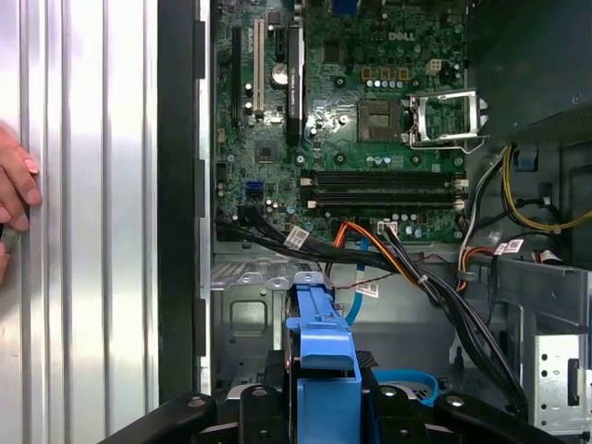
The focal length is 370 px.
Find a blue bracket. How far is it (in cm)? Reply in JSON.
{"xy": [329, 401], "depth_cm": 12.0}
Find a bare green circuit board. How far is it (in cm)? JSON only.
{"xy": [368, 57], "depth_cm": 35.7}
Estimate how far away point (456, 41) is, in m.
0.36
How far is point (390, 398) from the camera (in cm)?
11.2
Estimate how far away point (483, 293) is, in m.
0.31
